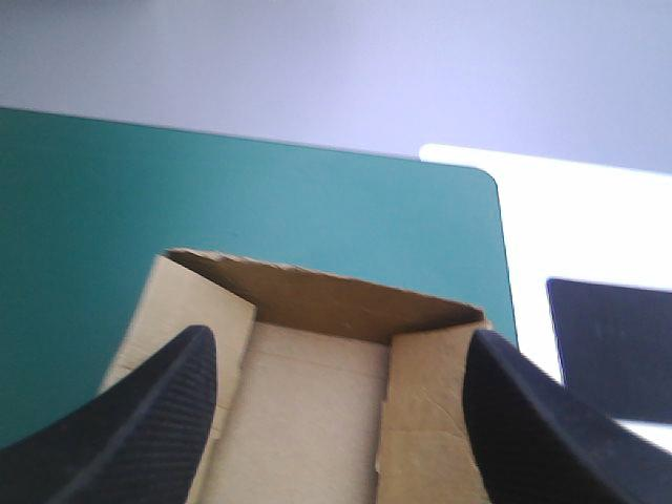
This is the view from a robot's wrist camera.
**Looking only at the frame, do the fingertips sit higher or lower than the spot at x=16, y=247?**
lower

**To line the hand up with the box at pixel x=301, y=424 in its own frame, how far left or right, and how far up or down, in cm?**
left: 3.0 / down: 24.0

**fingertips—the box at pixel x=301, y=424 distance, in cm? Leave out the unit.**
34.9

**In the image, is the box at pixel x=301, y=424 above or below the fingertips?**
below

